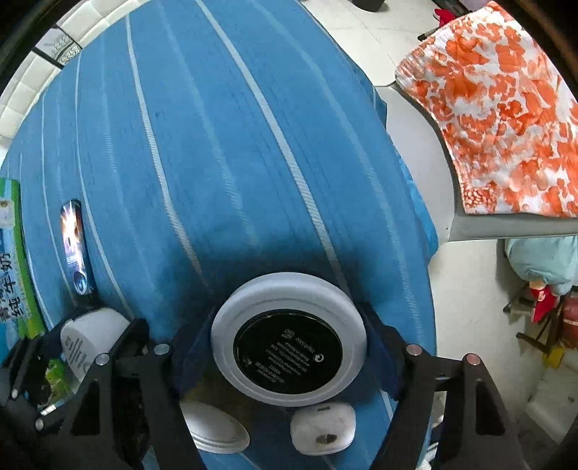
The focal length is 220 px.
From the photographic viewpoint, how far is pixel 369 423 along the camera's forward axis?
127 millimetres

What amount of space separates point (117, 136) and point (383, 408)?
0.273 m

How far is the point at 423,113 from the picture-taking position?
371mm

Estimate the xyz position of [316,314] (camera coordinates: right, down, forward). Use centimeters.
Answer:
(1.2, 2.8, 8.7)

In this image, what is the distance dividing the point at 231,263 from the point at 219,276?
10 mm

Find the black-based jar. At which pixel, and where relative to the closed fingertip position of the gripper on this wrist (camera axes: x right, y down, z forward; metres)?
(288, 338), offset (-0.001, 0.003, -0.041)

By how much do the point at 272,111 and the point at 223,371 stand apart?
0.135 m

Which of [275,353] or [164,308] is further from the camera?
[164,308]

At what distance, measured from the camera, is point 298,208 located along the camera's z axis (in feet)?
0.359

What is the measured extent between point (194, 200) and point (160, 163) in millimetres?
33

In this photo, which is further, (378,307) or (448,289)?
(448,289)

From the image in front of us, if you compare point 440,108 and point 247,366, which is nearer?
point 247,366

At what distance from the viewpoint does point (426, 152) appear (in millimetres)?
385

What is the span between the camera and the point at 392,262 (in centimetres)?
11.3

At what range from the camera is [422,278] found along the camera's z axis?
0.374 feet

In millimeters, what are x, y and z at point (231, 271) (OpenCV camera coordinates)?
(-29, 13, 113)

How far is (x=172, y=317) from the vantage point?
0.116 m

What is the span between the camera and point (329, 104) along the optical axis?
0.103 metres
